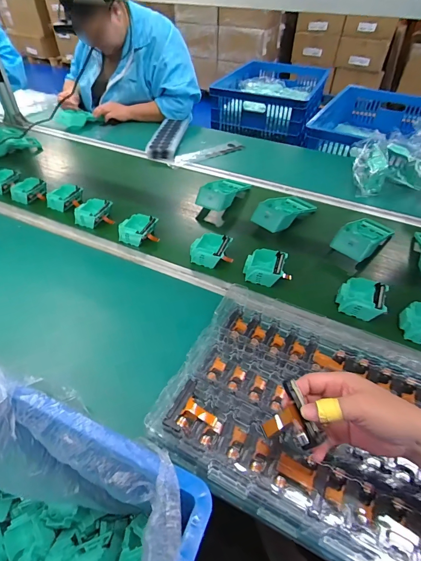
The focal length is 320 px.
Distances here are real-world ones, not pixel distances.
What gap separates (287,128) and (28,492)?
5.955ft

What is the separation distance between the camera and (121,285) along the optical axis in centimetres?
74.6

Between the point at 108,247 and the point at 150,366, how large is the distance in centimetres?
29.6

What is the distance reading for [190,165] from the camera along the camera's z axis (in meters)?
1.078

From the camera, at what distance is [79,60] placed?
142.5 cm

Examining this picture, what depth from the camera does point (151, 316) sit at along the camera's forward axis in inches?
28.59

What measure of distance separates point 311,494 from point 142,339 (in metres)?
0.484

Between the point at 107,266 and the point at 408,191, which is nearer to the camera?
the point at 107,266

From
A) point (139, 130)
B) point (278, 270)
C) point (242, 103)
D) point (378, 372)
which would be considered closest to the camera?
point (378, 372)

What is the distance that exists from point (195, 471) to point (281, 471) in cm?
10.5

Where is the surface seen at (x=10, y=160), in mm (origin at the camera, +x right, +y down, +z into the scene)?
(-723, -435, 1154)

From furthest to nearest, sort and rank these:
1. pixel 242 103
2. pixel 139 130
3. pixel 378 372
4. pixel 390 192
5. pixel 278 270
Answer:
pixel 242 103 > pixel 139 130 > pixel 390 192 > pixel 278 270 > pixel 378 372

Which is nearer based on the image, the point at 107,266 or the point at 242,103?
the point at 107,266

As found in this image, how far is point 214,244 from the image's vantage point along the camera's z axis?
2.374 ft

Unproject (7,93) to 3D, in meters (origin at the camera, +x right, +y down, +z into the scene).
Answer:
(-0.796, -0.731, 1.247)

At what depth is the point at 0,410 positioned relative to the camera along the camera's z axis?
1.348 ft

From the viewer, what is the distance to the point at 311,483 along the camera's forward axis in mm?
378

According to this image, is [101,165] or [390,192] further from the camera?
[101,165]

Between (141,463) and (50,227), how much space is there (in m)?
0.632

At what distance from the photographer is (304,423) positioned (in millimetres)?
324

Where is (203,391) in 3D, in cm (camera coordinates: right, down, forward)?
(-1.0, 15.5, 44.6)

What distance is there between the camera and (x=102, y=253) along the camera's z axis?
0.742 meters

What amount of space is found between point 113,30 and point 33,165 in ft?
1.996
